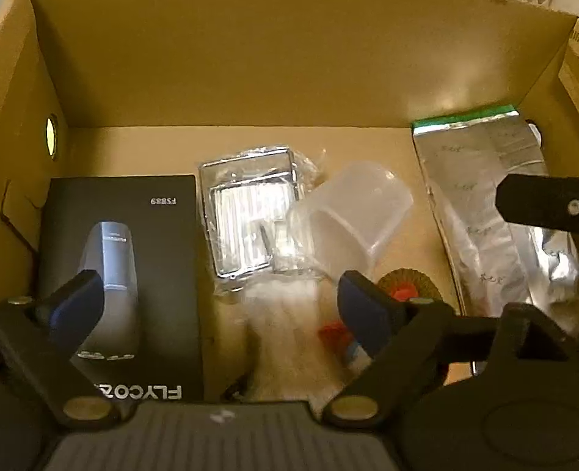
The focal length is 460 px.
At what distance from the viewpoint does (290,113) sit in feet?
0.963

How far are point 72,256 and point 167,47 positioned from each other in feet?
0.400

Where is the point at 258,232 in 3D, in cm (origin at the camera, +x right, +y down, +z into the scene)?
(-1.7, -0.2, 24.2)

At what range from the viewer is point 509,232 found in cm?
25.4

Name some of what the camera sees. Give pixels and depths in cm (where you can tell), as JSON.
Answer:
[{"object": "clear plastic packet", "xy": [247, 219]}, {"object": "silver foil bag", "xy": [498, 219]}, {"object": "black shaver box", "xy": [125, 268], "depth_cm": 20.4}, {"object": "brown ring", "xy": [409, 286]}, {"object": "clear cup", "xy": [351, 219]}, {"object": "open cardboard box", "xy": [235, 54], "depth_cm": 23.7}]

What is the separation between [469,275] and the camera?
0.270m

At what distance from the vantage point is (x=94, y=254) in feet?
0.670

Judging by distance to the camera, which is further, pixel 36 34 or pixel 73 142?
pixel 73 142

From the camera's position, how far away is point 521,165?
25.8cm

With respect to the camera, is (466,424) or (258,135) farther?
(258,135)

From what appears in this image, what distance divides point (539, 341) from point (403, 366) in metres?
0.034

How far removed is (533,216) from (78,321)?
0.149m

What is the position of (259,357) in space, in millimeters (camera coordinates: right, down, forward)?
(-15, 66, 242)

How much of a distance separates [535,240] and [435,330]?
0.191 m

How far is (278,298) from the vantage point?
0.826 ft

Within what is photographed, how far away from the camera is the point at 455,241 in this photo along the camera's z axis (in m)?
0.280

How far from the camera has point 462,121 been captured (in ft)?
0.997

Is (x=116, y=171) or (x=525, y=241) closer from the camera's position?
(x=525, y=241)
